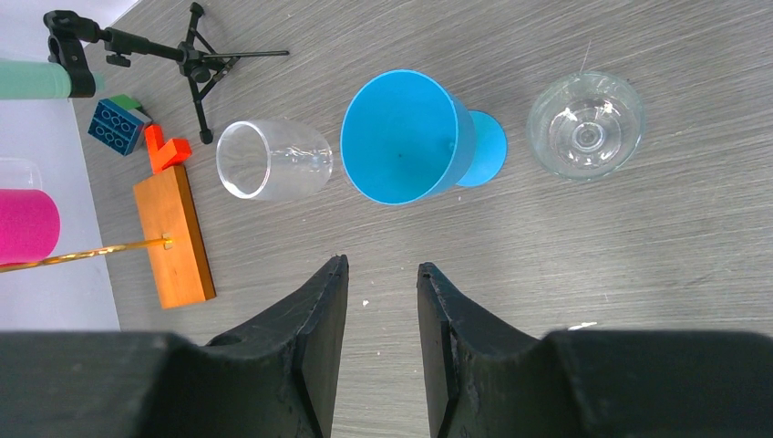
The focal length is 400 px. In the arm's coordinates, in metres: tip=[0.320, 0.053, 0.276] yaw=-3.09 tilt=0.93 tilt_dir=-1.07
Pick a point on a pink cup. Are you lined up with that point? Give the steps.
Pink cup: pixel (27, 207)
Going straight down, the gripper lands at: (521, 220)
Offset right in the image ≈ -0.432 m
Offset up in the image ≈ 0.009 m
Image right, in the arm's axes = (cos(yaw), sin(yaw)) = (cos(-3.09), sin(-3.09)) = (-0.999, -0.052)
Image up, in the arm's axes = (-sin(yaw), cos(yaw)) = (0.052, -0.999)
Move = offset right · image right + offset up · image up = -0.432 · (-0.999, -0.052) + 0.009 · (0.052, -0.999) = (0.432, 0.013) m
Target = tip + move = (0.320, 0.053) + (0.432, 0.013) = (0.752, 0.066) m
Distance to move = √(0.432² + 0.013²) = 0.432 m
Lined up (within 0.02 m)? 0.432 ≥ 0.02, so no
